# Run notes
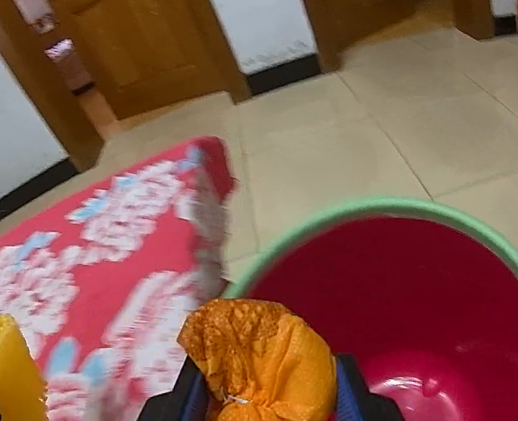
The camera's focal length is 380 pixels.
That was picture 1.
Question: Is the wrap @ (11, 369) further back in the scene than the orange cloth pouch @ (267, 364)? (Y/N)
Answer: Y

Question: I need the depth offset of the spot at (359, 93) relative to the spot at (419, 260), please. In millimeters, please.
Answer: It's 1226 millimetres deeper.

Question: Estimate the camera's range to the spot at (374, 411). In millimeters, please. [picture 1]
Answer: Somewhere near 82 millimetres.

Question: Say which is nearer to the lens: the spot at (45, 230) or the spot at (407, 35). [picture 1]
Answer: the spot at (45, 230)

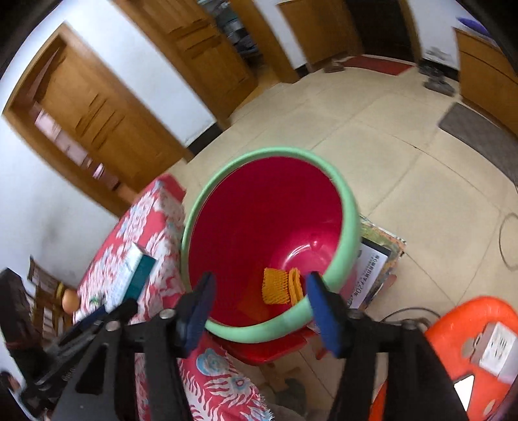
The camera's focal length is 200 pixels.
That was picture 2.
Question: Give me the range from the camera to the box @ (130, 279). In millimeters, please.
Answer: 152 millimetres.

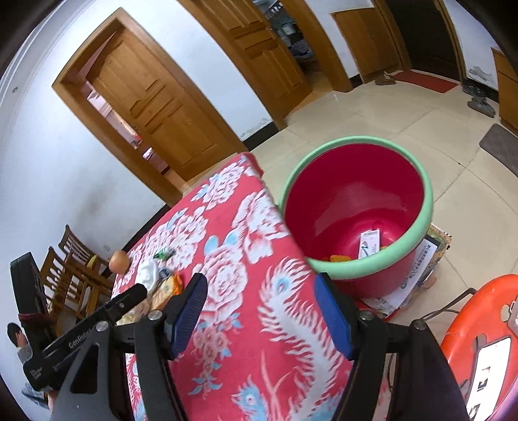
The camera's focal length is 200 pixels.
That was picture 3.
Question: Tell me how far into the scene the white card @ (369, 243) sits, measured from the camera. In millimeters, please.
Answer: About 404 millimetres from the camera.

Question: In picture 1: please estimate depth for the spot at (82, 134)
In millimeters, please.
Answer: It's roughly 1871 millimetres from the lens.

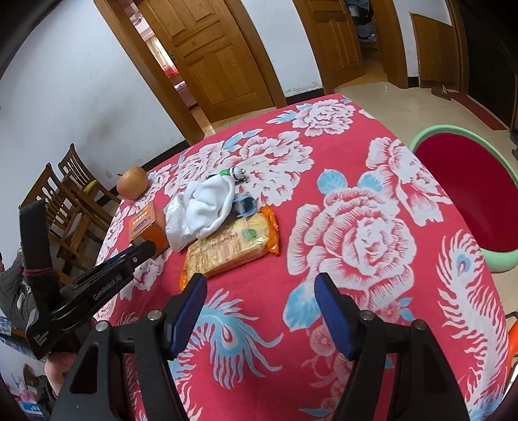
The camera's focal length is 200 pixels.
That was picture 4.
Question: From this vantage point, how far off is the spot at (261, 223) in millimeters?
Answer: Maybe 168 millimetres.

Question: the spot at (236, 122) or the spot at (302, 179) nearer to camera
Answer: The spot at (302, 179), by the look of it.

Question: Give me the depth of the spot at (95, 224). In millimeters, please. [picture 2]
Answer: Estimated at 1504 millimetres.

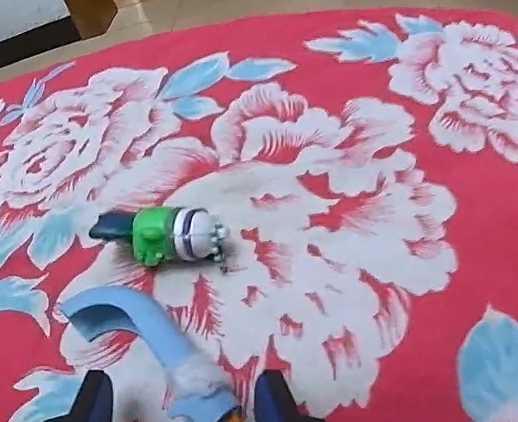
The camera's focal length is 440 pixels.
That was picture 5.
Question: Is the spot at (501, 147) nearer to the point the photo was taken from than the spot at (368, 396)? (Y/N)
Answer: N

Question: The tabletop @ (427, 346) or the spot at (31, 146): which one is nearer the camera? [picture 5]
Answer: It's the tabletop @ (427, 346).

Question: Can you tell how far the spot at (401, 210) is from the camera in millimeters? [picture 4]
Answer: 145 millimetres, roughly.

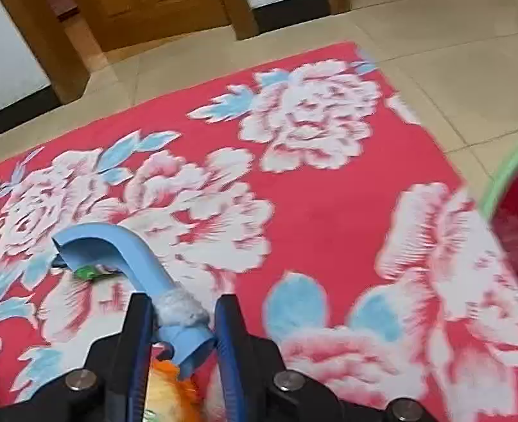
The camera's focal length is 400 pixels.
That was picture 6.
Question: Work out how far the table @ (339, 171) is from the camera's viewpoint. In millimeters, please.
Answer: The camera is 245 millimetres from the table @ (339, 171).

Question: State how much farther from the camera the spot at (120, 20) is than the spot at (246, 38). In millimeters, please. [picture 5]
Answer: Just about 1407 millimetres.

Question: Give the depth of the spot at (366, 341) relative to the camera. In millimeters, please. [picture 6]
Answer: The spot at (366, 341) sits about 171 millimetres away.

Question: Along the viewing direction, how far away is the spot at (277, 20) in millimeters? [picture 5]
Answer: 276 millimetres, roughly.

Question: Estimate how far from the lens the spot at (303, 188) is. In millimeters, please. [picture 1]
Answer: Around 1175 millimetres.

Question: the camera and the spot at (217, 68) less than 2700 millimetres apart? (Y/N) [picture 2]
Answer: Y

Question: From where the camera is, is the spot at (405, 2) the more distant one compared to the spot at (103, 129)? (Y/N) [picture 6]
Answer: Y

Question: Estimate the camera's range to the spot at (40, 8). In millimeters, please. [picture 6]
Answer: Roughly 1435 millimetres.

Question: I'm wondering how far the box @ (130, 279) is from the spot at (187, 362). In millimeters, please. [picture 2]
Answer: I get 93 millimetres.

